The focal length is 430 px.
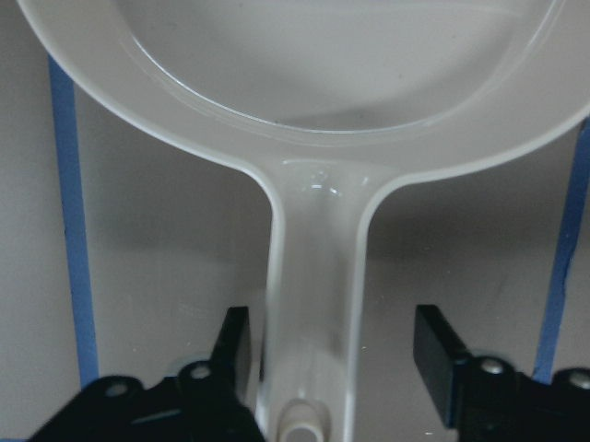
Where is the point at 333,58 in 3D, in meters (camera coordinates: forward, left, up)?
(0.187, -0.013, 0.070)

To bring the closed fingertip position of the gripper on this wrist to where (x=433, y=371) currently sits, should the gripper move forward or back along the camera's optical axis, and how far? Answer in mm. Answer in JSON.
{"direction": "back", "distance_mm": 31}

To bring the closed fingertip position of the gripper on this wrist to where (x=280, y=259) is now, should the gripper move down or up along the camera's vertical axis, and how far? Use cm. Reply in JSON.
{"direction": "up", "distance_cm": 2.6}

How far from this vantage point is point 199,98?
0.187m

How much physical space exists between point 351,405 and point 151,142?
0.460 ft

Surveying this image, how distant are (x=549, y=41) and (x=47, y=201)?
9.04 inches

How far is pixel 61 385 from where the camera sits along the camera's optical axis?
0.223 m

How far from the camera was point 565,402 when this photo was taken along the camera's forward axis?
0.314 ft

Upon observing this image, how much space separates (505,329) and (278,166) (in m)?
0.161

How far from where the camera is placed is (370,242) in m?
0.211

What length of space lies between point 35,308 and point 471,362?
203 mm

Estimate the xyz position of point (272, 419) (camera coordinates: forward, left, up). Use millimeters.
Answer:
(141, 10, -65)

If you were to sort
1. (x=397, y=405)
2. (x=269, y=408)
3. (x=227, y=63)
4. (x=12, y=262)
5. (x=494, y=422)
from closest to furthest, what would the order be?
1. (x=494, y=422)
2. (x=269, y=408)
3. (x=227, y=63)
4. (x=12, y=262)
5. (x=397, y=405)

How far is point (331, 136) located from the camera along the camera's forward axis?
191 millimetres

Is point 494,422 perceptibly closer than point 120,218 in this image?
Yes

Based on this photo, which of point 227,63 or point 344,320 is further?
point 227,63

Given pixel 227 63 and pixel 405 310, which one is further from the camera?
pixel 405 310

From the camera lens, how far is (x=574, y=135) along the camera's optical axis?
0.203 metres

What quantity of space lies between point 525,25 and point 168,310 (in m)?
0.210

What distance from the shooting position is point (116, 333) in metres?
0.218

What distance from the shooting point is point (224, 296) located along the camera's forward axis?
0.215 meters

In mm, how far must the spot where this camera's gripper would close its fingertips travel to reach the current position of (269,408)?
37

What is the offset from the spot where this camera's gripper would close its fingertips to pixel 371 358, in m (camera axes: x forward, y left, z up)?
(0.067, -0.024, -0.034)

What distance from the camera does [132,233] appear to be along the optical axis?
20.6 centimetres

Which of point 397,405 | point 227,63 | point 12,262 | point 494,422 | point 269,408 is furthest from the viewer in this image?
point 397,405

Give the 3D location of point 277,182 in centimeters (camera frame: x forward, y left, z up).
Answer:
(13.5, 0.8, 1.2)

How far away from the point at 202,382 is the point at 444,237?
0.147m
